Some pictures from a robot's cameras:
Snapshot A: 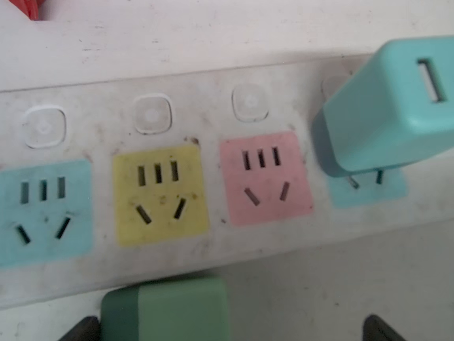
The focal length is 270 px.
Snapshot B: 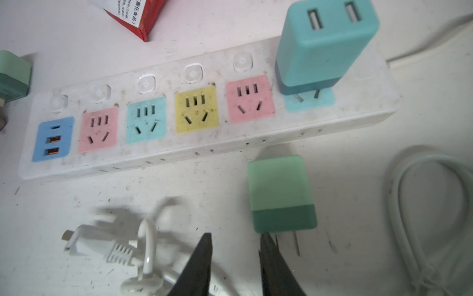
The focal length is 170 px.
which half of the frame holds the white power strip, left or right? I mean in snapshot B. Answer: right
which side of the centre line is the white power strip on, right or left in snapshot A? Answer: left
